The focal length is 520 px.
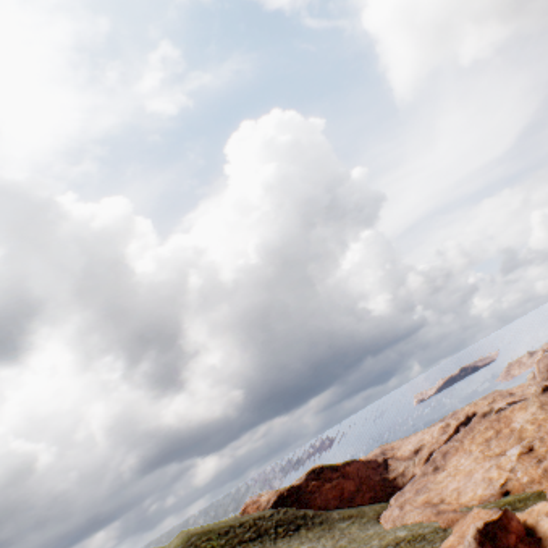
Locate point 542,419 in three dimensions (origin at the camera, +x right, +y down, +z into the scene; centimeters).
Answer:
(2866, 1560, 5155)

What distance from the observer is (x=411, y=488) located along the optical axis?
195ft

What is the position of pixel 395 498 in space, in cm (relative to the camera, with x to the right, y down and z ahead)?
(1442, 2600, 5878)

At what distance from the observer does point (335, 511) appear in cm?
6357

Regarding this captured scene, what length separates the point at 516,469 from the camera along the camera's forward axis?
46.4 m

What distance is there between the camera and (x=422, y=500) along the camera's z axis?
51.5m

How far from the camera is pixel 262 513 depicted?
6523cm

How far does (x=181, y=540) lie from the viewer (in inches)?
2470

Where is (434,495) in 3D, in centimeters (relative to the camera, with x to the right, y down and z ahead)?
(1670, 2274, 5153)

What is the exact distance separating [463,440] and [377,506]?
1597 centimetres

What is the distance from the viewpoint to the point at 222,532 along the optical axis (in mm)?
59346

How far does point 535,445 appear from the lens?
156 feet

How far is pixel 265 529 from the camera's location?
58.5 meters
